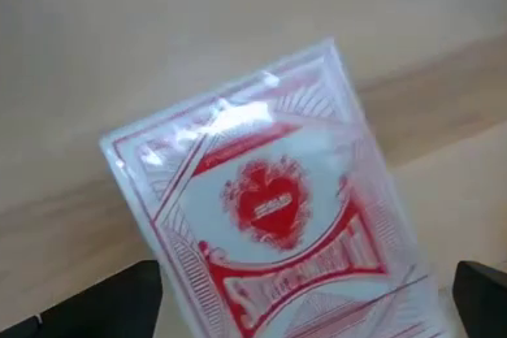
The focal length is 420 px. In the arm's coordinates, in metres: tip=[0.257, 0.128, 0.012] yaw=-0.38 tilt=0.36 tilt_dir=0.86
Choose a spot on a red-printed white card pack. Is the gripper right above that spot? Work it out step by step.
Red-printed white card pack: at (250, 170)
Where the gripper would land: (297, 269)
Offset right in the picture: about -0.016 m
Offset up in the picture: about 0.028 m
Picture right, in the arm's axes = (cos(yaw), sin(yaw)) = (cos(-0.38), sin(-0.38)) = (0.929, -0.371)
Picture up, in the arm's axes = (-sin(yaw), cos(yaw)) = (0.371, 0.929)
Move = offset right * picture right + offset up * picture up = -0.016 * (0.929, -0.371) + 0.028 * (0.371, 0.929) = (-0.004, 0.032) m
Goal = tip + move = (0.257, 0.128) + (-0.004, 0.032) = (0.253, 0.160) m
Distance to move = sqrt((-0.004)^2 + 0.032^2) = 0.032 m
Lined up (within 0.02 m)? 0.032 >= 0.02, so no
